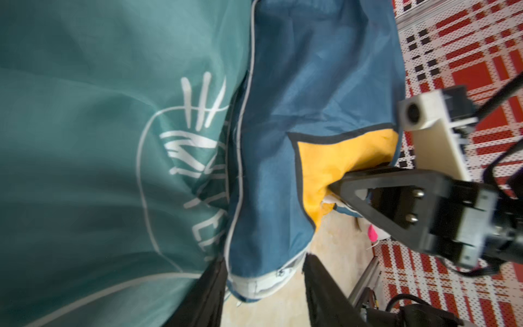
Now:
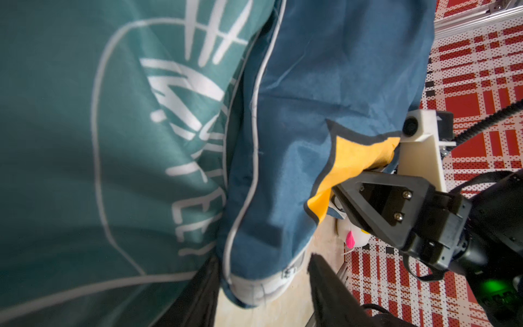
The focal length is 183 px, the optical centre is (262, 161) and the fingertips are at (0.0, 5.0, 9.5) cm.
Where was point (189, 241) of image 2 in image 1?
[208, 252]
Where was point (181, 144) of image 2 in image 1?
[190, 184]
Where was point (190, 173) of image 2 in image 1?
[197, 204]
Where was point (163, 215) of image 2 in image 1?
[188, 236]
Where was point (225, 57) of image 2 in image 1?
[212, 121]
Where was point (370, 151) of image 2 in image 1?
[342, 149]
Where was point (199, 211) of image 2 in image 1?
[211, 229]
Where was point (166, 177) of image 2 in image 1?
[184, 210]
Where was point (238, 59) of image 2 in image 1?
[222, 119]
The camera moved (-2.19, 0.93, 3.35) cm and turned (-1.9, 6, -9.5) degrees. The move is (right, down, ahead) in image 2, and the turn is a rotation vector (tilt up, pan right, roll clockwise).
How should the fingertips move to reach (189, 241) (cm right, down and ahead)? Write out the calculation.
In image 1: (208, 252)
Lens distortion: small, but non-square pixels can throw off triangulation
Estimated depth: about 9.2 cm
Right of the camera: about -3.7 cm
Down from the camera: about 3.8 cm
Offset = (right, down, depth) - fingertips = (-3.7, 3.8, 9.2) - (0.0, 5.0, 9.5) = (-3.7, -1.2, -0.3) cm
Would the fingertips close on that exact spot? maybe
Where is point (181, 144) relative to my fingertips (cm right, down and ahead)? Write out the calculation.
In image 1: (190, 184)
Lens distortion: small, but non-square pixels can throw off triangulation
Estimated depth: about 8.1 cm
Right of the camera = (x - centre x) * depth / focal length = (181 - 262) * 8.1 / 183 = -3.6 cm
Down from the camera = (y - centre y) * depth / focal length = (144 - 161) * 8.1 / 183 = -0.8 cm
Offset = (right, down, depth) - fingertips = (-3.6, -0.8, 8.1) - (0.0, 5.0, 9.5) = (-3.6, -5.8, -1.4) cm
Would the fingertips close on that exact spot? no
